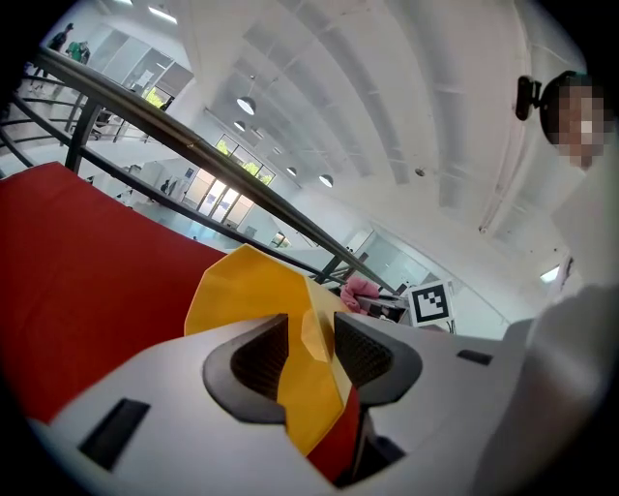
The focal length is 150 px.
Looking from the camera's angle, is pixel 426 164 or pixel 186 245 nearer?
pixel 186 245

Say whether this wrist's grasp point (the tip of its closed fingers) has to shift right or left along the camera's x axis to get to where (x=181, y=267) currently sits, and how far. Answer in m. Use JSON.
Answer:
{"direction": "left", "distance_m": 0.304}

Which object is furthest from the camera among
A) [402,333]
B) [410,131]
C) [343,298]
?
[410,131]

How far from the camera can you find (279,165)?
6113mm

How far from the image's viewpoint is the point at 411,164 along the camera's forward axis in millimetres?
2804

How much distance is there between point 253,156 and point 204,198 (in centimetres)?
282.6

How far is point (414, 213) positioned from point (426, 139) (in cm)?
218.1

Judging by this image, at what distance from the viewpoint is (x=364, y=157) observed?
12.346ft

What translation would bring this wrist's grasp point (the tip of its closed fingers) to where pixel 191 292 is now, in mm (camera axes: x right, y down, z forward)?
(-258, 49, 139)

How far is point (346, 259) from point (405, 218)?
4.04m

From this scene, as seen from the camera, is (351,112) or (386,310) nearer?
(386,310)

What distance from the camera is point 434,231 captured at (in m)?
3.41

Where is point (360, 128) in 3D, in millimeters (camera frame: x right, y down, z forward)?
(1226, -2821, 2938)

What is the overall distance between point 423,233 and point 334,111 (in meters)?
4.15

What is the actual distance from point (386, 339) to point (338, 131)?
4.66m

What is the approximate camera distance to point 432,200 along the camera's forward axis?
3.08m

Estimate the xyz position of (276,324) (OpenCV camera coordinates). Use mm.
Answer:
(-24, 56, 92)

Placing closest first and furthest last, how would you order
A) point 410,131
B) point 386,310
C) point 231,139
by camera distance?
1. point 386,310
2. point 410,131
3. point 231,139

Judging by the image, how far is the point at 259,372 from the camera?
0.07 m

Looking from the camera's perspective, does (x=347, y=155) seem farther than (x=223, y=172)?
Yes

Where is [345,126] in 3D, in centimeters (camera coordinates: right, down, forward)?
(92.2, -303.7, 314.6)

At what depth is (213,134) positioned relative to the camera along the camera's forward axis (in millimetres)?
4293

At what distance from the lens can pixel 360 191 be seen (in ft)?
15.94

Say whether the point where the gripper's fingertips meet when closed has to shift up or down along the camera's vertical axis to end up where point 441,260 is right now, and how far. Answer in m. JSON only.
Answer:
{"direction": "down", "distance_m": 0.447}

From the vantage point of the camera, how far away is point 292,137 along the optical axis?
459.1cm

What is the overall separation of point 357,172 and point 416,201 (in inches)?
84.90

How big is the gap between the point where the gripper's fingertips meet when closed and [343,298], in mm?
219
